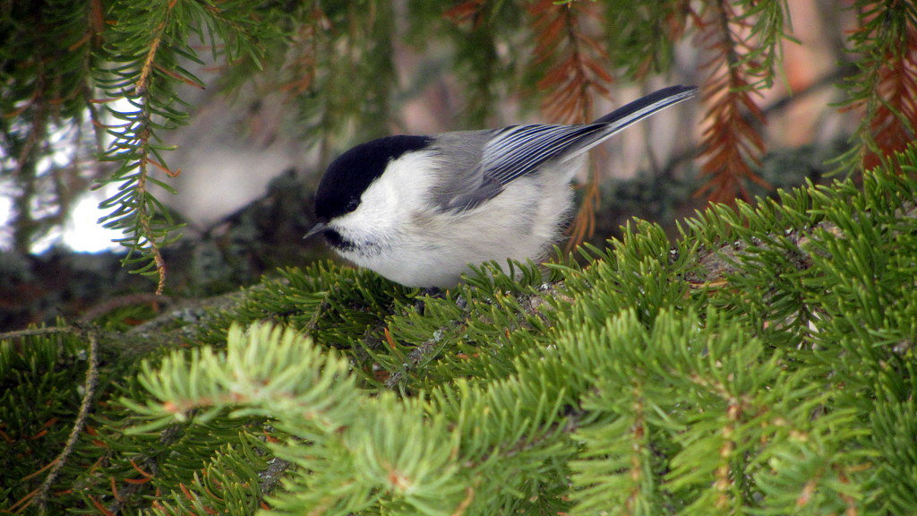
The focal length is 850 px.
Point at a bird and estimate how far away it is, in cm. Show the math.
Position in the image: (460, 195)
Edge pixels: (304, 236), (694, 94)
Apparent span = √((694 - 304)² + (236 - 94)²) = 415 px
Real span ≈ 11.0 cm
Depth = focal length · real span / apparent span = 850 · 11.0 / 415 = 22.5 cm
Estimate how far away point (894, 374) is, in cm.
11.9
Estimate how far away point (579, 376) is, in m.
0.119
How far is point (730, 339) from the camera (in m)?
0.117
